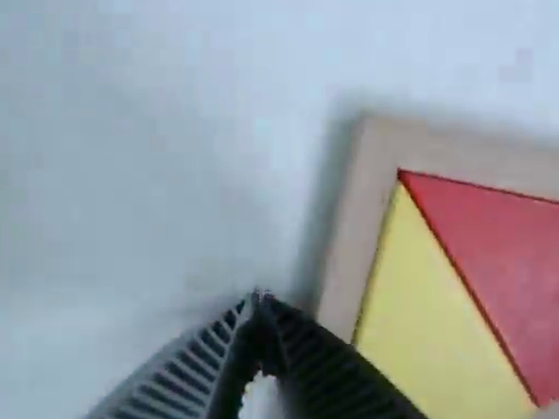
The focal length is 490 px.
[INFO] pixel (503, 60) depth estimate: 11.2cm
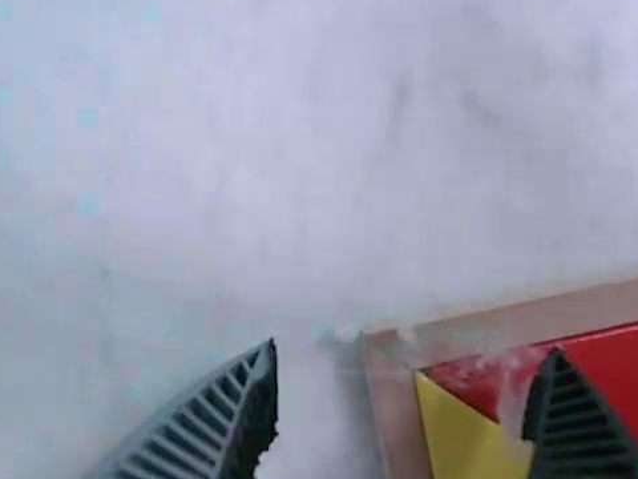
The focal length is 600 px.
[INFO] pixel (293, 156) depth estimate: 13.3cm
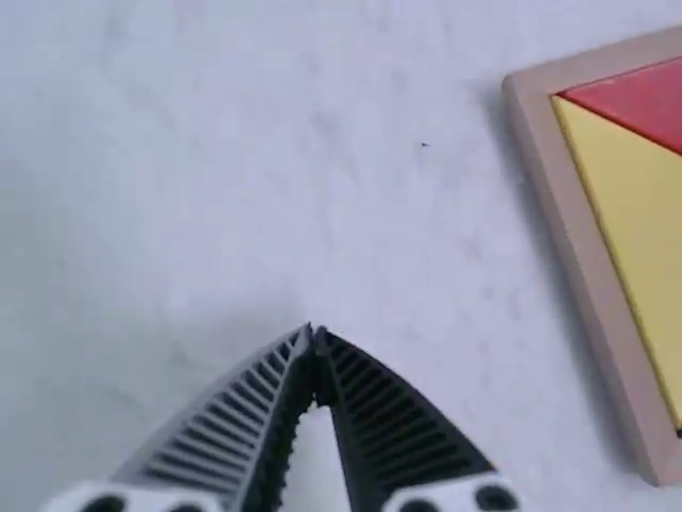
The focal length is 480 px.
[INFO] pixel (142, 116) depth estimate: 14.6cm
